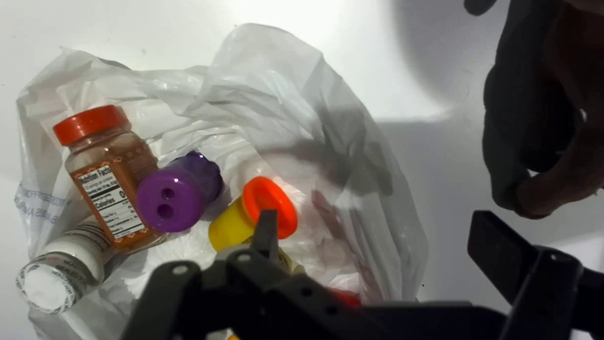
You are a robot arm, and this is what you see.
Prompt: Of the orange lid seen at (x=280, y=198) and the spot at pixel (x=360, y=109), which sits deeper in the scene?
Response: orange lid seen at (x=280, y=198)

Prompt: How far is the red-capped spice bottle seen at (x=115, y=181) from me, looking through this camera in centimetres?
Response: 25.5

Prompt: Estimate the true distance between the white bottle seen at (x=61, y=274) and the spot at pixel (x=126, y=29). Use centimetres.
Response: 17.7

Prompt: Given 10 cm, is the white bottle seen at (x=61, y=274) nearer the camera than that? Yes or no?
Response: no

